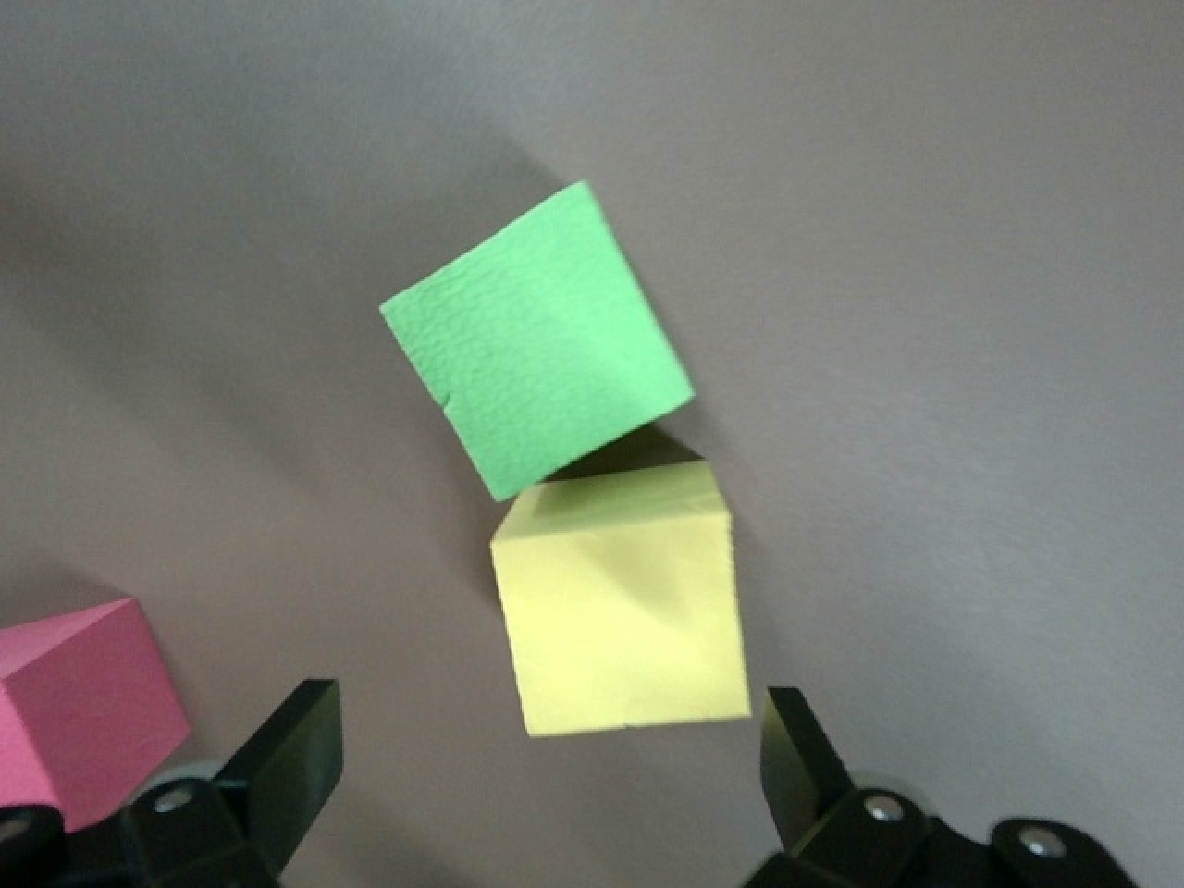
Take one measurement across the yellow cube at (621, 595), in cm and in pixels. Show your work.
True size ≈ 6.3 cm
Endpoints: (502, 608), (735, 584)
Apparent size = √((735 - 502)² + (608 - 584)²) = 234 px
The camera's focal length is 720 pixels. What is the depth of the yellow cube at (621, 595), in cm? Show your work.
Depth = focal length × true size / apparent size = 720 × 6.3 / 234 = 19.4 cm
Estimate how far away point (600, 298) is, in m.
0.175
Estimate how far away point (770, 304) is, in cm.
23.0
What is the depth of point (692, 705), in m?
0.196
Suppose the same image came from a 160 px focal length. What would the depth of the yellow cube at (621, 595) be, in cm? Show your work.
Depth = focal length × true size / apparent size = 160 × 6.3 / 234 = 4.3 cm
